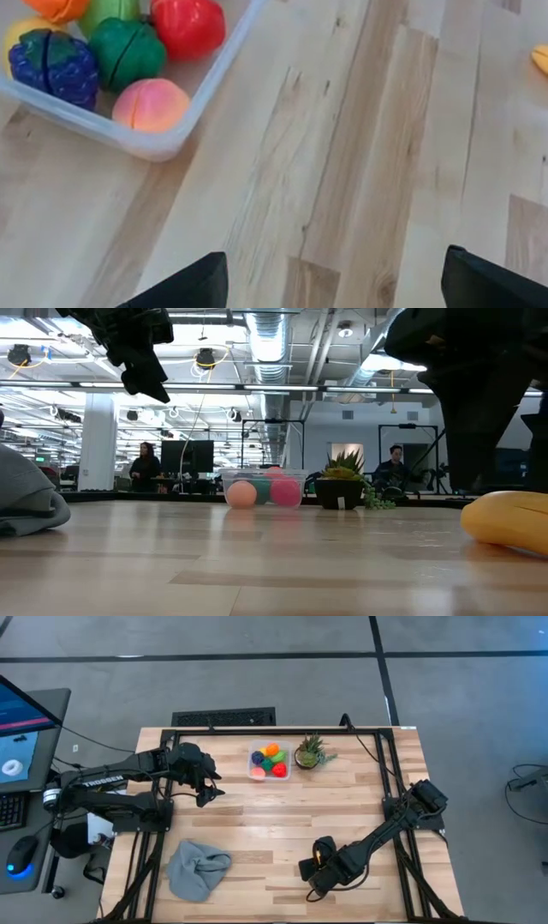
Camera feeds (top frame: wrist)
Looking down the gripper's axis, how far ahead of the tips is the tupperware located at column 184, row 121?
14.5 centimeters
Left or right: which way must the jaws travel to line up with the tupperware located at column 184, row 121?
Left
